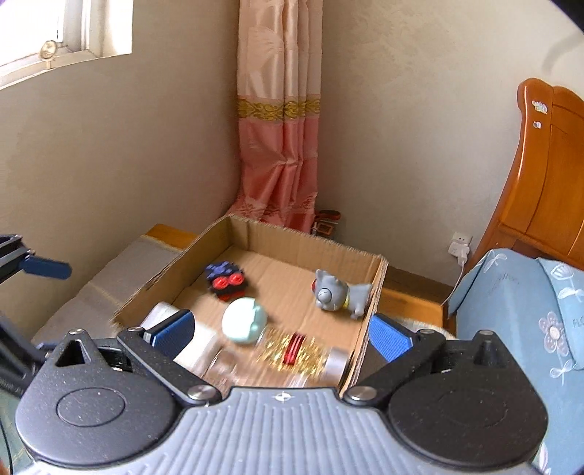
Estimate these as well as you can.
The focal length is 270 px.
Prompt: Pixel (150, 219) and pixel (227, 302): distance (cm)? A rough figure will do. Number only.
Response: 36

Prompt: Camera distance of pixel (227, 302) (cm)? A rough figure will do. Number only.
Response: 36

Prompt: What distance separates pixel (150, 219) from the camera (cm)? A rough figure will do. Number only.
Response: 58

